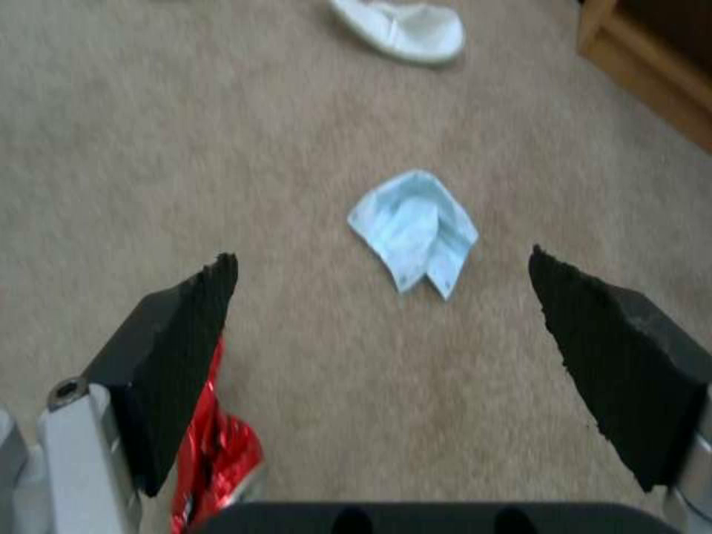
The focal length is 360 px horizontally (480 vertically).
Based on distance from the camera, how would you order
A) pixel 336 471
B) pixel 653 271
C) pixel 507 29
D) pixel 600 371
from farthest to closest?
pixel 507 29
pixel 653 271
pixel 336 471
pixel 600 371

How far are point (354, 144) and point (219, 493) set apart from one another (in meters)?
0.32

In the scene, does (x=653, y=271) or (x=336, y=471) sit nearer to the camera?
(x=336, y=471)

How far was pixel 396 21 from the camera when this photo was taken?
548 mm

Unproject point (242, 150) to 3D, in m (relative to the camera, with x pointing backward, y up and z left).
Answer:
(-0.368, 0.089, 0.117)

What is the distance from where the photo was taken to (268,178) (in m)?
0.36

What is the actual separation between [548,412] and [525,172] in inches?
11.25

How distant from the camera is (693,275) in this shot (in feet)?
1.84

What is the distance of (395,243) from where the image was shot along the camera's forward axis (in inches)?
14.29

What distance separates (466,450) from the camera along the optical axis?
30.5 centimetres

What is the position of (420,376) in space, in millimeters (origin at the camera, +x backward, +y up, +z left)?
(-322, -73, -56)

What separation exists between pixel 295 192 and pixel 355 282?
0.09m

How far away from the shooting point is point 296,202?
0.36 m

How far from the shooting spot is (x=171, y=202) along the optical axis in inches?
12.42

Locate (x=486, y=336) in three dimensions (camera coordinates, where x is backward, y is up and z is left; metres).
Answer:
(-0.369, -0.053, -0.132)

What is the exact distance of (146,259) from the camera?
0.938 ft

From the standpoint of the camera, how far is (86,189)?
0.29 metres

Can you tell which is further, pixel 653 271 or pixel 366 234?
pixel 653 271

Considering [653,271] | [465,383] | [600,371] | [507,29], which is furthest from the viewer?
[507,29]

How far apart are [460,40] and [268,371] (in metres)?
0.51

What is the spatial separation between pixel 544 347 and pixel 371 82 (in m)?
0.33

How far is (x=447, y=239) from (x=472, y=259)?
48 mm
